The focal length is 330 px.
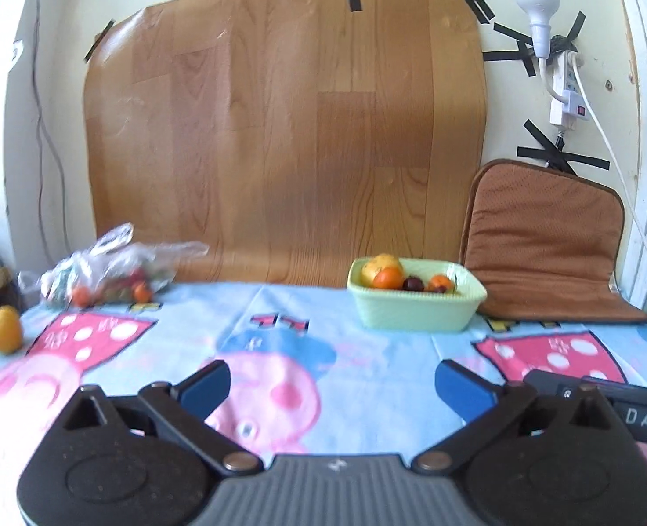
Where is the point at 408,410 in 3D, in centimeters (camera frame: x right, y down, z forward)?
(7.2, 12.4, 25.1)

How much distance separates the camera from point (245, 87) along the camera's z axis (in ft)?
1.57

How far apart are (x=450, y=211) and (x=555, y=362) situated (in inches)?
12.23

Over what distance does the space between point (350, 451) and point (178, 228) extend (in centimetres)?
51.9

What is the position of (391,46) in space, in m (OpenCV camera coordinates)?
(0.102, -0.348, 0.432)

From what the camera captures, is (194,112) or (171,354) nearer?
(171,354)

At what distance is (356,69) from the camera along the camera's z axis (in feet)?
1.48

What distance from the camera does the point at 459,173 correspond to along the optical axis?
1.622 ft

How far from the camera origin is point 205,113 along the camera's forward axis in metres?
0.50

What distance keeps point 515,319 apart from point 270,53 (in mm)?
554

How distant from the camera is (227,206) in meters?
0.56

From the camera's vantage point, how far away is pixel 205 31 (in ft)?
1.46

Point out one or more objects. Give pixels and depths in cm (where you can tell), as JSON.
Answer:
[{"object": "brown seat cushion", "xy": [544, 244], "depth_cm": 49.4}, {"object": "loose yellow fruit", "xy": [5, 330]}, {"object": "pale green basket", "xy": [417, 312], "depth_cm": 36.5}, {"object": "cartoon-print tablecloth", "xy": [285, 337], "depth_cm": 37.0}, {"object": "dark plum", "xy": [413, 284], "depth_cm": 41.8}, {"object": "wood-pattern sheet", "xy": [285, 139], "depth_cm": 50.1}]

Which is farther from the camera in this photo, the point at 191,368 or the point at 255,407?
the point at 191,368

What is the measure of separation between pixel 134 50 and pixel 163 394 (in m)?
0.67

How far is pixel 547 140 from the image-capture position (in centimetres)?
45.4

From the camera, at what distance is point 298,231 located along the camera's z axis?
562 millimetres

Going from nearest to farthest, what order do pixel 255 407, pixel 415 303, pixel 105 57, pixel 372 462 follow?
pixel 372 462, pixel 255 407, pixel 415 303, pixel 105 57
